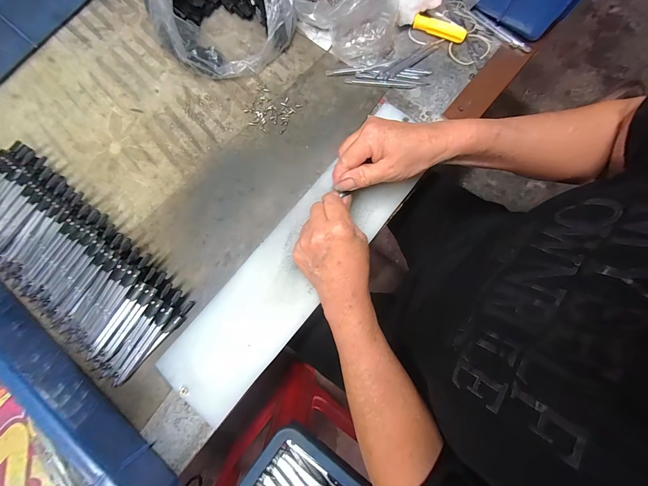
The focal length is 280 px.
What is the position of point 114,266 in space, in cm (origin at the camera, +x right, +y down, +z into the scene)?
(-21.8, 2.4, 29.5)

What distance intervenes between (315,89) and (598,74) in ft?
4.096

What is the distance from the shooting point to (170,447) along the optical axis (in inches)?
11.34

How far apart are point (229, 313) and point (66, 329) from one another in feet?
0.562

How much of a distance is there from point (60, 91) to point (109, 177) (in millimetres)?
142

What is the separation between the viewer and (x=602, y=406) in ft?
0.460

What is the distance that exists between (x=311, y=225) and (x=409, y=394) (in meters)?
0.180

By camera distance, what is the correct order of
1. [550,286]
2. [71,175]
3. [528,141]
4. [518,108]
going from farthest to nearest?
1. [518,108]
2. [71,175]
3. [528,141]
4. [550,286]

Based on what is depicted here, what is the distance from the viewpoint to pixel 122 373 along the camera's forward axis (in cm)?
29.6

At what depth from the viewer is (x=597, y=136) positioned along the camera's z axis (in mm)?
260

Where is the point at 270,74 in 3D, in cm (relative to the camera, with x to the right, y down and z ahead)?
(-7.0, -22.2, 37.3)

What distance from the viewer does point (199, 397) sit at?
29.2 centimetres

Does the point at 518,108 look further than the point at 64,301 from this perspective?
Yes

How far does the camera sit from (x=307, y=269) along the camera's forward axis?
0.284 m

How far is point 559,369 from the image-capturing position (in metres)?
0.165

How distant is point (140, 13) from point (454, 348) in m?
0.562

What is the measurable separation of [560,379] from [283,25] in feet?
1.426

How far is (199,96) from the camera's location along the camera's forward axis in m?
0.368

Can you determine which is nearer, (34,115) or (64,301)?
(64,301)

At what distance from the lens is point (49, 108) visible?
363mm

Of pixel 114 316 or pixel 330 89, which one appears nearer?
pixel 114 316

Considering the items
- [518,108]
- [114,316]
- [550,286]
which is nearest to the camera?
[550,286]

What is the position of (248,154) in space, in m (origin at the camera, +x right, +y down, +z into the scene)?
(-0.094, -0.110, 0.354)
